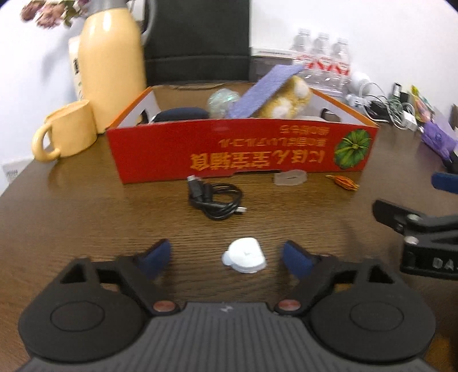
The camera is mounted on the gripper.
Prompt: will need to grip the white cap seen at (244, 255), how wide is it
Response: 1.1 in

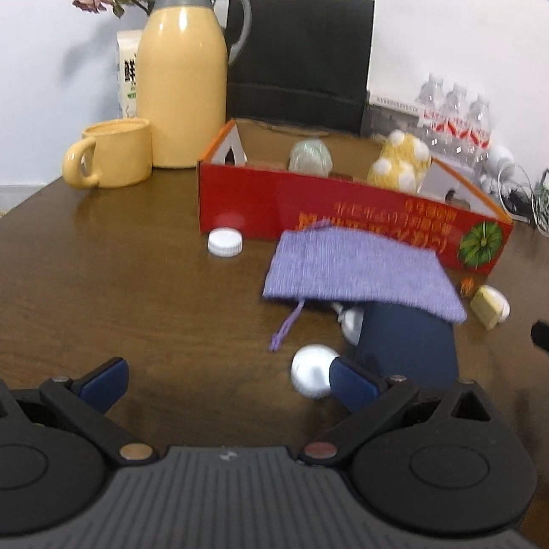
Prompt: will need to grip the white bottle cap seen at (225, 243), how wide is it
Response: 1.1 in

